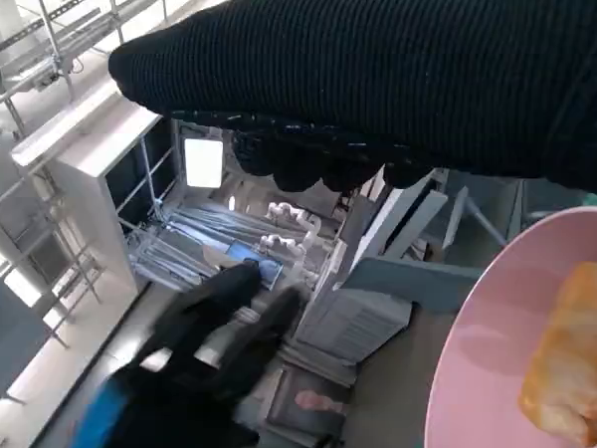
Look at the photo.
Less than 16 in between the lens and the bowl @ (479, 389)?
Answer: yep
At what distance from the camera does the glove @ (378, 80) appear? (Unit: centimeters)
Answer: about 7.1 cm
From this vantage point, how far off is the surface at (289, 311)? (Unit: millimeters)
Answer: about 216 mm
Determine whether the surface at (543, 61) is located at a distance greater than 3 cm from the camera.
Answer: yep
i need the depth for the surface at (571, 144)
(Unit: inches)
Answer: about 2.5 in
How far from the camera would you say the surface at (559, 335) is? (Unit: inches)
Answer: about 8.6 in
